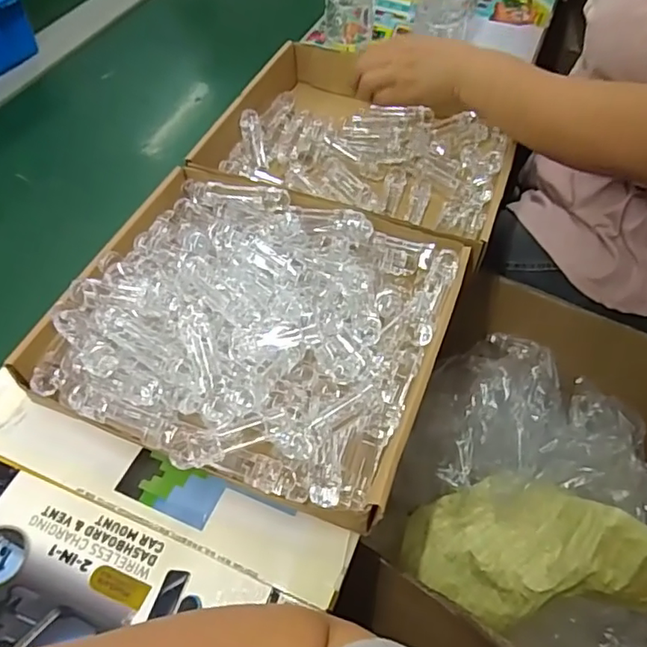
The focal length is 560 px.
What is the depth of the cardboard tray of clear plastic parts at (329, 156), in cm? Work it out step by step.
Edges: (218, 119), (503, 195)
Real span ≈ 34.5 cm
Span in pixels = √((503 − 218)² + (195 − 119)²) = 295 px
Depth = focal length × real span / span in pixels = 560 × 34.5 / 295 = 65.5 cm
